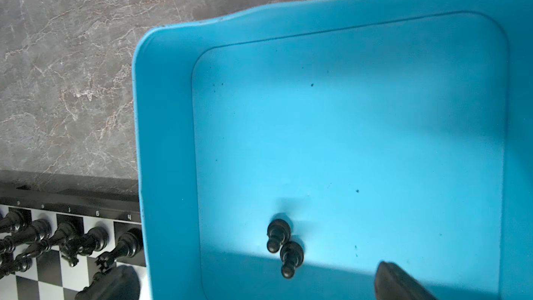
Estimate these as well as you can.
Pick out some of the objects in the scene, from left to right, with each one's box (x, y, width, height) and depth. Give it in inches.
- black chess piece: [17, 222, 62, 37], 8.1 in
- black chess piece: [60, 226, 49, 40], 7.7 in
- black chess piece: [96, 228, 47, 44], 7.4 in
- black chess piece: [266, 219, 25, 35], 6.5 in
- black chess piece: [280, 242, 24, 37], 6.3 in

